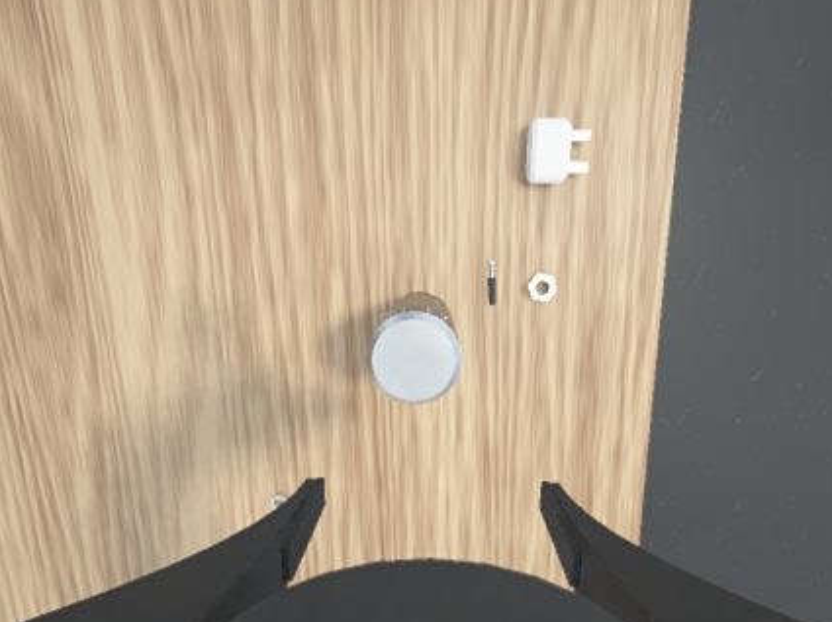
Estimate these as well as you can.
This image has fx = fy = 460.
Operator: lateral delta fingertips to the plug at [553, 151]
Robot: 8.4 centimetres right
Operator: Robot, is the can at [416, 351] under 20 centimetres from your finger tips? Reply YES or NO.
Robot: YES
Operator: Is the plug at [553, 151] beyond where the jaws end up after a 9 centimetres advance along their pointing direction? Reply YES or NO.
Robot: YES
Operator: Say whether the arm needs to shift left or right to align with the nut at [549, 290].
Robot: Right
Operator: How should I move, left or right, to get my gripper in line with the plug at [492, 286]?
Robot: Right
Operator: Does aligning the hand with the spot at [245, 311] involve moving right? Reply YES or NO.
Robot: NO
